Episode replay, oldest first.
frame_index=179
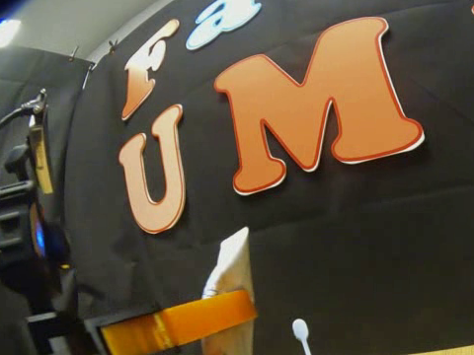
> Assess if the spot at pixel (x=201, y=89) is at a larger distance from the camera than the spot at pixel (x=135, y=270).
No.
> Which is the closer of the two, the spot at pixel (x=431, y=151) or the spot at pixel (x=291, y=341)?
The spot at pixel (x=431, y=151).
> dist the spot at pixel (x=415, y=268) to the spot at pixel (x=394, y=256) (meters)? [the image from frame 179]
0.043 m.
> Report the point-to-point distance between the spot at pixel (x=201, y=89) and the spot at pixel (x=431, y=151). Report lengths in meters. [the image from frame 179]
0.572 m.
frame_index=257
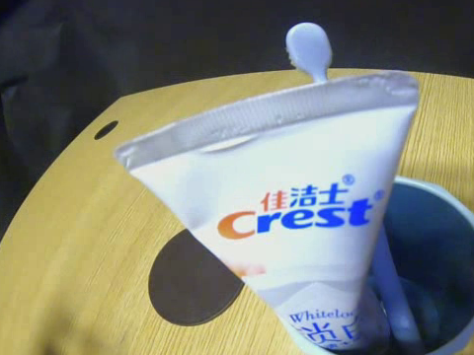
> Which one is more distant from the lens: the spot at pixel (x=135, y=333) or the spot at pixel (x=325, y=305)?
The spot at pixel (x=135, y=333).
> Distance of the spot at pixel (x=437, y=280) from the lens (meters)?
0.130 m.
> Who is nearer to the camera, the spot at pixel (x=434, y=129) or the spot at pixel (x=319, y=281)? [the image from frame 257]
The spot at pixel (x=319, y=281).
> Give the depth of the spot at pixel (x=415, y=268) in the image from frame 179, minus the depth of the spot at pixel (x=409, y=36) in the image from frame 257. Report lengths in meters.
0.118 m.
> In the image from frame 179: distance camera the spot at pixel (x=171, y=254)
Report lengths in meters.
0.827 m.
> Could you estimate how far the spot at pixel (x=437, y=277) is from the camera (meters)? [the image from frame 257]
0.130 m.
